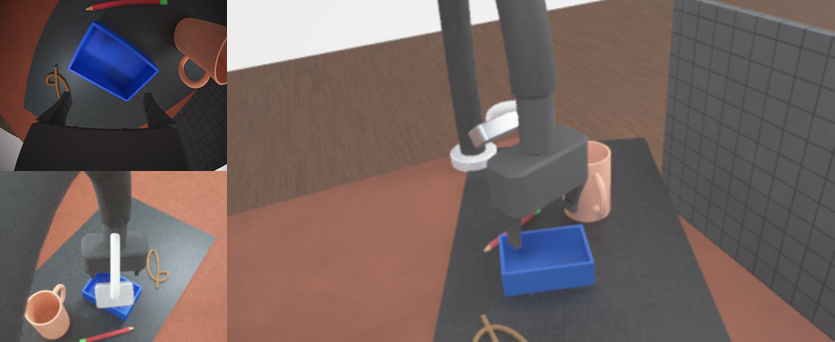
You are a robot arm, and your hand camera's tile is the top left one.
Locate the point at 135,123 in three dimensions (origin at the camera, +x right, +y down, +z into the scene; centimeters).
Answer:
(6.8, 11.5, 30.8)

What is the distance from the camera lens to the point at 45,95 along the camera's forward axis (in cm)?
24.3

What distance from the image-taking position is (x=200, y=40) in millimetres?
93

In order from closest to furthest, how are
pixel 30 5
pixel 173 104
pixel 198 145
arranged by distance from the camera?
pixel 30 5 < pixel 173 104 < pixel 198 145

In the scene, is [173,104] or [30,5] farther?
[173,104]

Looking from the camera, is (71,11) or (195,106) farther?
(195,106)

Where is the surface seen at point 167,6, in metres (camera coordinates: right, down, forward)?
(0.087, -0.130, 0.127)

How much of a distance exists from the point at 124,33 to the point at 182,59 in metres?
0.109

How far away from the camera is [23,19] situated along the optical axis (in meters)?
0.132

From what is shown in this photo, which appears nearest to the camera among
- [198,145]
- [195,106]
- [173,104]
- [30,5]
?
[30,5]

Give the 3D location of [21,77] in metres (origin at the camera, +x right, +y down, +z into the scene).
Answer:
(-0.243, -0.023, 0.212)

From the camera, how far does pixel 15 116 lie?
1.091 ft

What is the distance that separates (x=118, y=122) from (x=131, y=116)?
0.147 ft

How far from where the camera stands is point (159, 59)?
187 mm

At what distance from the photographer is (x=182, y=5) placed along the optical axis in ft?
0.399

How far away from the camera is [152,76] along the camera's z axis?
165 mm

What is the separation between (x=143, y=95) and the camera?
23.9 centimetres

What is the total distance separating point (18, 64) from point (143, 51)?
0.948ft

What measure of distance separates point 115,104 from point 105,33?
0.161m

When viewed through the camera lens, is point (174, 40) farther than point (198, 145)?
No

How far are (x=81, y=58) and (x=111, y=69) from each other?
0.200ft

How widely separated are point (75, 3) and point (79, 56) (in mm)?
94

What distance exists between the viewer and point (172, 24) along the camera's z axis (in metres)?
0.145
